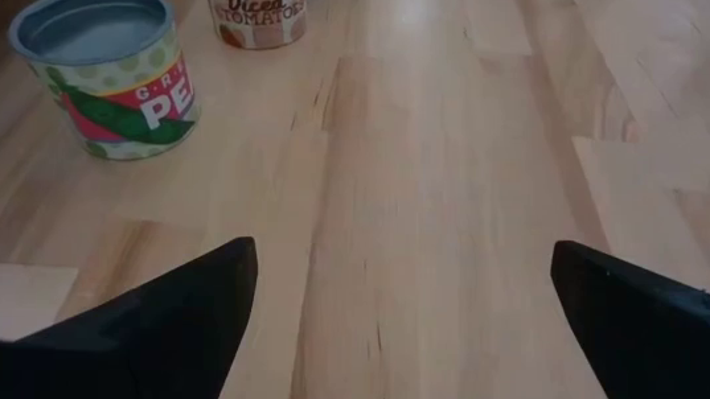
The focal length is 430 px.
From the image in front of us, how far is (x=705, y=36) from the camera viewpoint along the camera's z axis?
32.3cm

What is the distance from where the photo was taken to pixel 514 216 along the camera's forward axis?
0.208 metres

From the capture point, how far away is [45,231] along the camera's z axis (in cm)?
19.4

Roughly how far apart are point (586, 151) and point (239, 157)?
19.3cm

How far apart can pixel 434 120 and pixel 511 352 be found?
0.439ft

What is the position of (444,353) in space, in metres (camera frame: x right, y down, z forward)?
(0.035, 0.060, 0.167)

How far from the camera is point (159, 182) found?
213 mm

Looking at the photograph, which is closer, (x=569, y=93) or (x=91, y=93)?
(x=91, y=93)

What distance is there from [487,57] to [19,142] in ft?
0.918

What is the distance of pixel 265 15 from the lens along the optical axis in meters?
0.264

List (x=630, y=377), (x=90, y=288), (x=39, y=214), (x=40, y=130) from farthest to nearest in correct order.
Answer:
(x=40, y=130), (x=39, y=214), (x=90, y=288), (x=630, y=377)

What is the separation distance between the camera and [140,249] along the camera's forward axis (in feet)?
0.626

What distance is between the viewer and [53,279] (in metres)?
0.181

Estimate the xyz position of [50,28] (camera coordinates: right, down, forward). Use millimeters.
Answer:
(-139, -79, 199)

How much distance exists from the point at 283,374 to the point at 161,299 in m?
0.102

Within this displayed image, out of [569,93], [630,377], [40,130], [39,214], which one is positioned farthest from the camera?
[569,93]

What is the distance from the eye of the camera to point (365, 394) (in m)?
0.158

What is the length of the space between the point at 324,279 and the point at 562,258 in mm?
106

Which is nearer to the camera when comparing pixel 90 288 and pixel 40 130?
pixel 90 288

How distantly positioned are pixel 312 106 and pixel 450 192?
0.314 ft

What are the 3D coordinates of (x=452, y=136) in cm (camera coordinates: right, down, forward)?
(5.6, -3.6, 24.0)

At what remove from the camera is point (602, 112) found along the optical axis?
0.259 metres

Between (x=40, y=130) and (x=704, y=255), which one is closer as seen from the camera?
(x=704, y=255)
